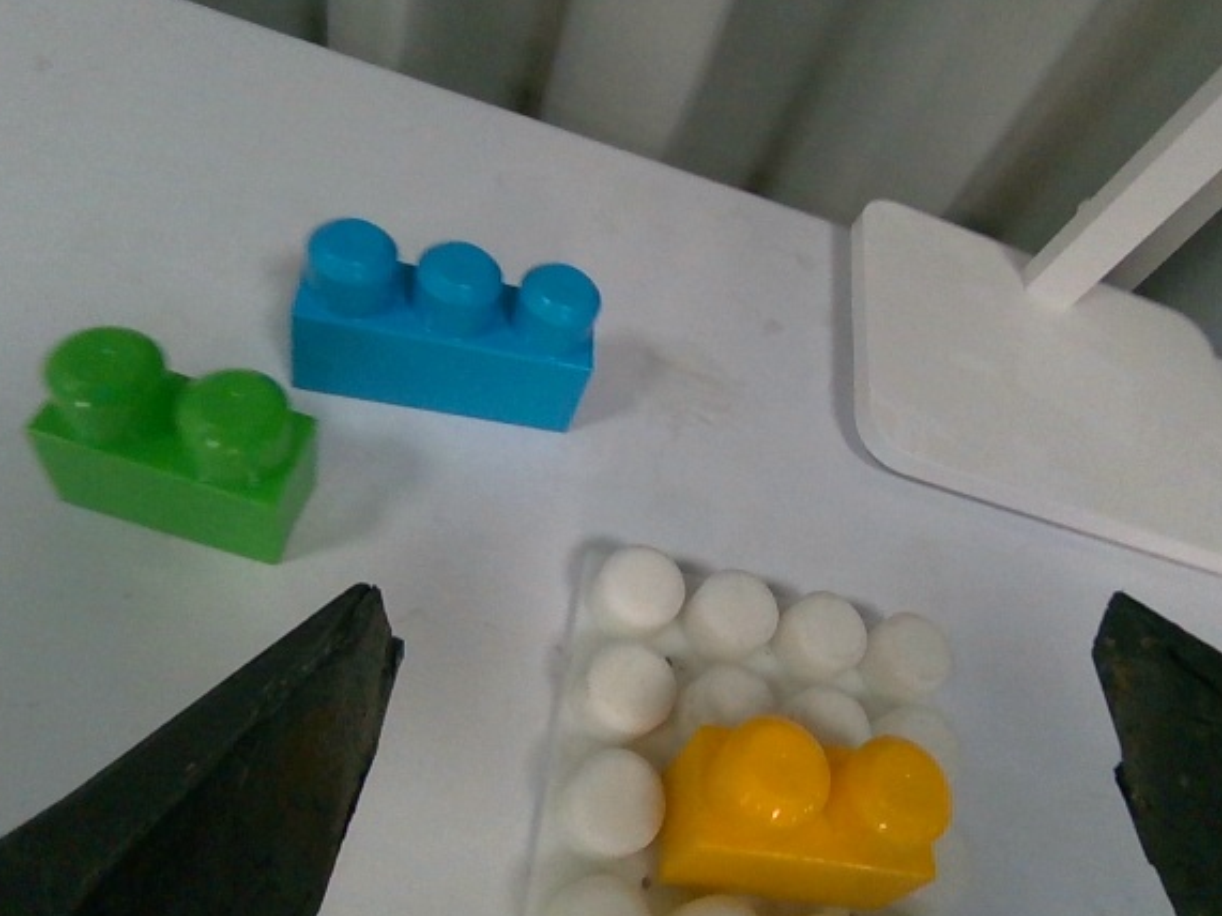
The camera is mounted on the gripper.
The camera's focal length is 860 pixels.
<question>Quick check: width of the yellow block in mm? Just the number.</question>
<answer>67</answer>
